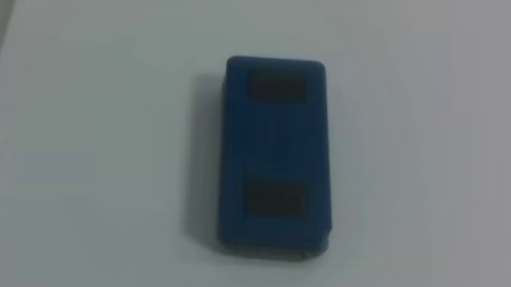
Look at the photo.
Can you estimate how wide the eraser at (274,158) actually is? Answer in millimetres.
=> About 52 mm.
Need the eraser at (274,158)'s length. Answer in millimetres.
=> About 104 mm.
